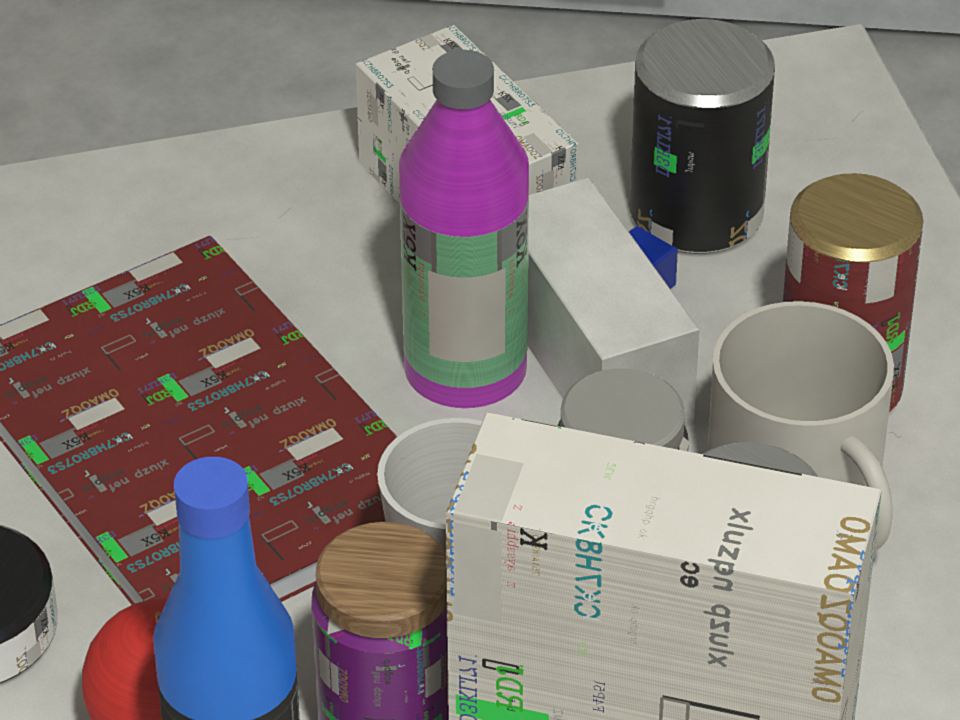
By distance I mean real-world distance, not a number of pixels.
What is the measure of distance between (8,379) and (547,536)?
455 millimetres

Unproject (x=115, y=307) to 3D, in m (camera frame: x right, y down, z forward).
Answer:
(-0.193, -0.028, 1.712)

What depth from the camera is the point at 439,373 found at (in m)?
1.667

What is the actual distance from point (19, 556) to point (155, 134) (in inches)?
58.64

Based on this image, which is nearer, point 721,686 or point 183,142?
point 721,686

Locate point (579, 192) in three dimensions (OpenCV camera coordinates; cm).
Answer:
(5.2, -8.8, 170.1)

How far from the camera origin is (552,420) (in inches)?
65.89

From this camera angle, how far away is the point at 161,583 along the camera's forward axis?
5.145 feet

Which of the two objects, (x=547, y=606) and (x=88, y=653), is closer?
(x=547, y=606)

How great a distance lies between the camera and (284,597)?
1.583 metres

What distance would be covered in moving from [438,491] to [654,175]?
0.900ft

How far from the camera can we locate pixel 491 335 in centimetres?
164.9

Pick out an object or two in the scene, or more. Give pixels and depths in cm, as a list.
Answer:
- jar (381,625): 142.0 cm
- block (601,297): 164.2 cm

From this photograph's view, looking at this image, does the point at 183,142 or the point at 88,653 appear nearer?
the point at 88,653

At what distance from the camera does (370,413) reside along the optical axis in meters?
1.653

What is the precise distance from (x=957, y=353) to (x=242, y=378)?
377 millimetres

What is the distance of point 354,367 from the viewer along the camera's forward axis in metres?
1.703

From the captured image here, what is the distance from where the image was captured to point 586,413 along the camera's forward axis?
1497 mm
